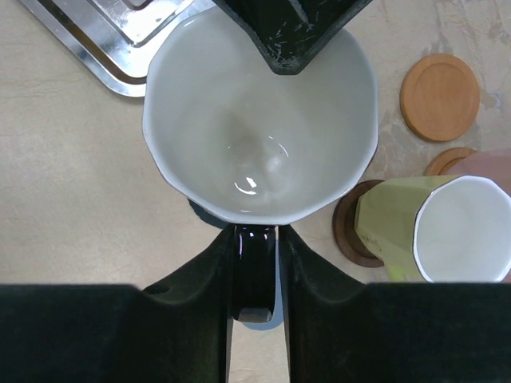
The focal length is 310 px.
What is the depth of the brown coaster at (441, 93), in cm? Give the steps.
Real size: about 8.9 cm
Edges: (439, 54), (439, 140)
Size in the image = 140 - 54 = 86 px
Distance from the camera = focal length * real size / size in the image = 310 * 8.9 / 86 = 32.1 cm
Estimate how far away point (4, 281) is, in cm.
27.2
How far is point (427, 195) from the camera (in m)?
0.202
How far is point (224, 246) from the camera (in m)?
0.110
